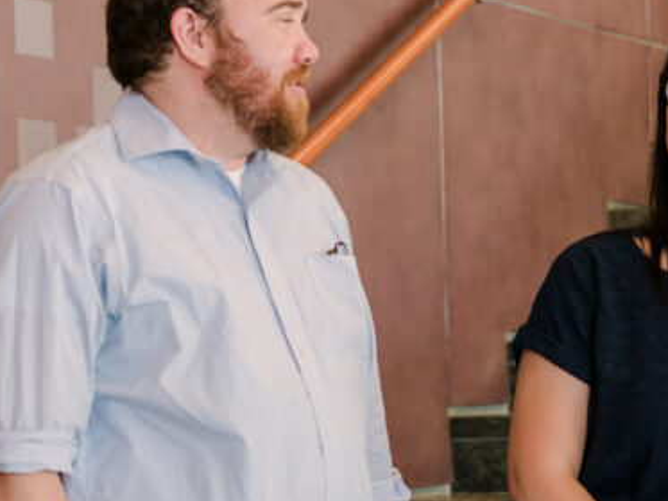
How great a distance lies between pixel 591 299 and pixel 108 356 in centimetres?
62

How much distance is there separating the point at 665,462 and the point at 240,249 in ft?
1.87

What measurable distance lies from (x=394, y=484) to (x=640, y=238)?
1.48 ft

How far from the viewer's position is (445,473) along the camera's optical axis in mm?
5162

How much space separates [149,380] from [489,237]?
3.28 meters

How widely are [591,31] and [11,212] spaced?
13.1 ft

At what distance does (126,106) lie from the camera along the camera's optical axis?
2.36 m

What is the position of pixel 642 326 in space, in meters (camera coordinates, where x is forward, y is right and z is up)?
(2.42, 0.38, -0.09)

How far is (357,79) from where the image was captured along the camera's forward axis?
4.86 meters

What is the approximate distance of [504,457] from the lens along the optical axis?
16.6 ft

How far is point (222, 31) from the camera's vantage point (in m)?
2.36

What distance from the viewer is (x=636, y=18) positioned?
6.24 meters

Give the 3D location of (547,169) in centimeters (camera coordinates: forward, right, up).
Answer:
(571, 62, 24)

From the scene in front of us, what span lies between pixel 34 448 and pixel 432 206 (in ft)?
10.4

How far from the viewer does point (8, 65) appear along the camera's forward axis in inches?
149

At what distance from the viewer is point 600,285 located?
2445 mm

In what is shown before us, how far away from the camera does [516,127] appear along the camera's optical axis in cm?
556

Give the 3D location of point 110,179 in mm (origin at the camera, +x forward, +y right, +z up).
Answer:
(2242, -247, 78)
